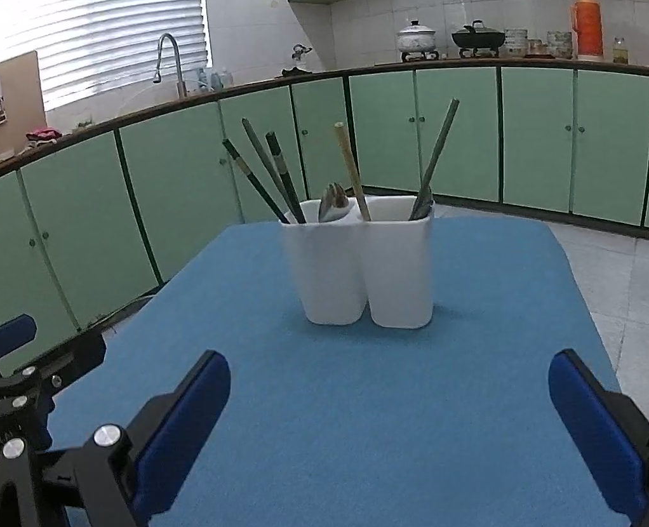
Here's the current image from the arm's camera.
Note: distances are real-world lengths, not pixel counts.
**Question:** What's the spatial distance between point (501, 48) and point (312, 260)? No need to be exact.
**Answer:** 193 cm

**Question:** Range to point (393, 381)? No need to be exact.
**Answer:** 33 cm

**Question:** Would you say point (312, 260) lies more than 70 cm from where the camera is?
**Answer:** no

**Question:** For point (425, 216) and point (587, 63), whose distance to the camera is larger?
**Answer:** point (587, 63)

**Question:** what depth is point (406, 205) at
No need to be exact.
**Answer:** 40 cm

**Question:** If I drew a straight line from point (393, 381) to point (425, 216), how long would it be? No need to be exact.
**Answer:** 15 cm

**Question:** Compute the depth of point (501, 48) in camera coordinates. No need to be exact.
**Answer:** 167 cm

